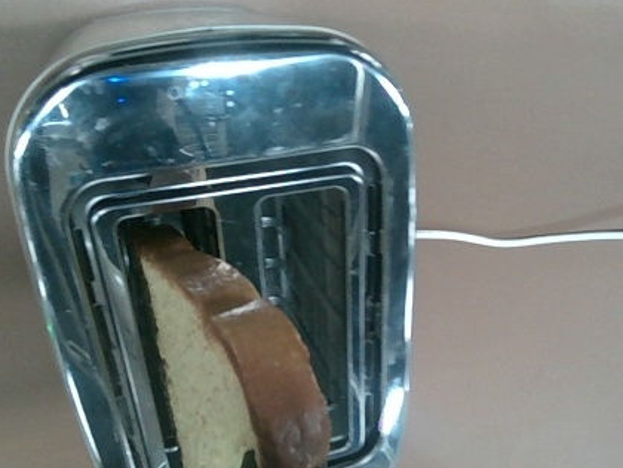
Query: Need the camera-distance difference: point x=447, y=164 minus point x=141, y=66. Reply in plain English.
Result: The depth offset of point x=447, y=164 relative to point x=141, y=66 is 26 cm.
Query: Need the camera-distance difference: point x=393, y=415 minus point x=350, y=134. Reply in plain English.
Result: The depth offset of point x=393, y=415 relative to point x=350, y=134 is 7 cm.
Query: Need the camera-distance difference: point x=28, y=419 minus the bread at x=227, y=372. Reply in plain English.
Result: The depth offset of point x=28, y=419 relative to the bread at x=227, y=372 is 28 cm.
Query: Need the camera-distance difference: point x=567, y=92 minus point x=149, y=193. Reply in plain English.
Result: The depth offset of point x=567, y=92 relative to point x=149, y=193 is 26 cm.
